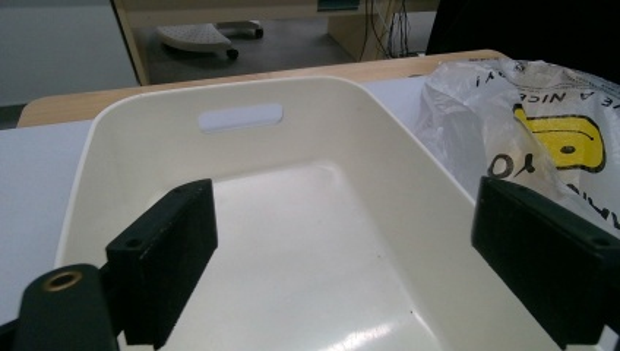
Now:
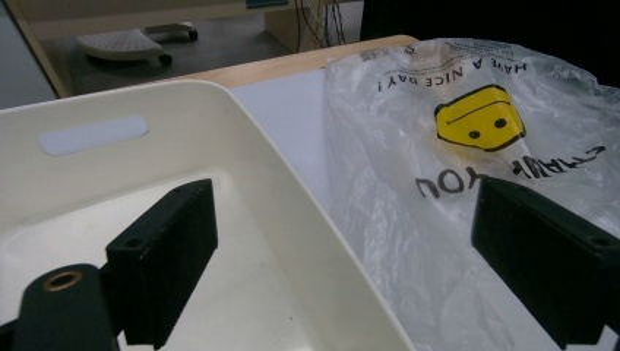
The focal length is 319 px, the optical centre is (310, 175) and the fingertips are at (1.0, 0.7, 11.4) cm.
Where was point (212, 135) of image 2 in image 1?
[336, 130]
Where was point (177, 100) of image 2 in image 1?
[313, 93]
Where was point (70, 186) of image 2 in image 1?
[208, 161]
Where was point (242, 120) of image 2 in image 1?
[379, 119]
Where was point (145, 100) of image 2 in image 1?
[287, 91]
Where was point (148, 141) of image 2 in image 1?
[279, 129]
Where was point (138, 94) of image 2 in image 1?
[283, 85]
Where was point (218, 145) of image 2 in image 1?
[338, 140]
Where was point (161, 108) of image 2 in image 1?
[298, 100]
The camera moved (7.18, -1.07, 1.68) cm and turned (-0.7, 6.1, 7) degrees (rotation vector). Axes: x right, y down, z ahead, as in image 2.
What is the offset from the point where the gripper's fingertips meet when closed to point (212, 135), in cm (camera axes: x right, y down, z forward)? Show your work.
Match in image 1: (336, 130)
Lens distortion: small
Corrected for the turn = (336, 130) rotated by (0.7, -6.1, -7) degrees = (296, 125)
Parallax in x = 296 - 212 = 84 px
Pixels from centre = 296 - 310 = -14 px
Depth = (focal length * move right - pixels from centre * move ahead) / parallax = (319 * 7.18 - (-14) * 1.68) / 84 = (2290.42 - (-23.52)) / 84 = 2313.94 / 84 = 27.5 cm
Right of the camera = (x - centre x) * depth / focal length = (212 - 310) * 27.5 / 319 = -8.4 cm
Down from the camera = (y - centre y) * depth / focal length = (135 - 175) * 27.5 / 319 = -3.4 cm
Offset = (right, down, depth) - fingertips = (-8.4, -3.4, 27.5) - (1.0, 0.7, 11.4) = (-9.4, -4.1, 16.1) cm
Between the fingers? no
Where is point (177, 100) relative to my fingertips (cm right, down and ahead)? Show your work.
Match in image 1: (313, 93)
Lens distortion: small
Corrected for the turn = (313, 93) rotated by (0.7, -6.1, -7) degrees = (269, 91)
Parallax in x = 269 - 177 = 92 px
Pixels from centre = 269 - 310 = -41 px
Depth = (focal length * move right - pixels from centre * move ahead) / parallax = (319 * 7.18 - (-41) * 1.68) / 92 = (2290.42 - (-68.88)) / 92 = 2359.3 / 92 = 25.6 cm
Right of the camera = (x - centre x) * depth / focal length = (177 - 310) * 25.6 / 319 = -10.7 cm
Down from the camera = (y - centre y) * depth / focal length = (100 - 175) * 25.6 / 319 = -6.0 cm
Offset = (right, down, depth) - fingertips = (-10.7, -6.0, 25.6) - (1.0, 0.7, 11.4) = (-11.7, -6.7, 14.2) cm
Between the fingers? no
